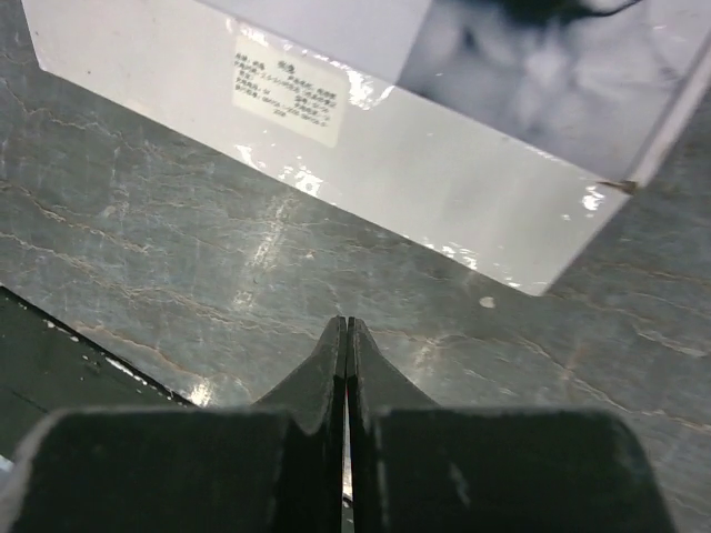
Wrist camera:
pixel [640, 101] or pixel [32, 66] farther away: pixel [32, 66]
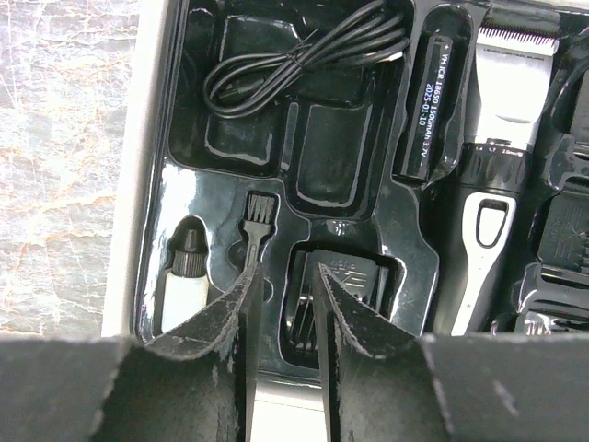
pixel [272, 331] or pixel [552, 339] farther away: pixel [272, 331]
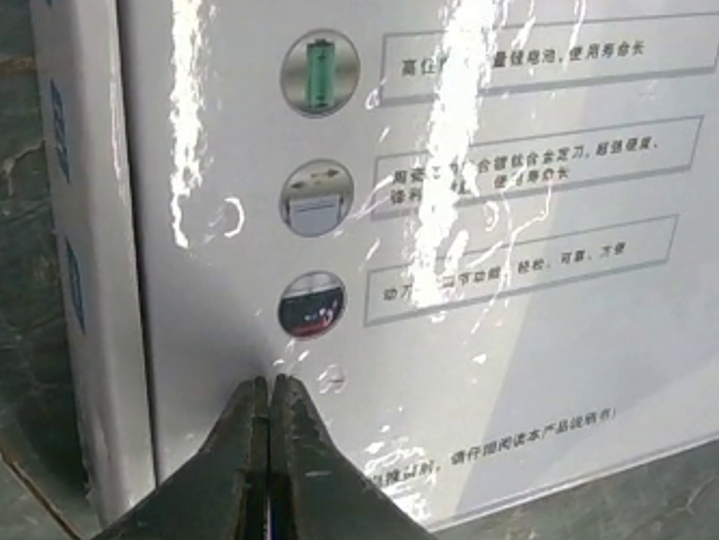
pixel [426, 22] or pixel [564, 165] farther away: pixel [564, 165]
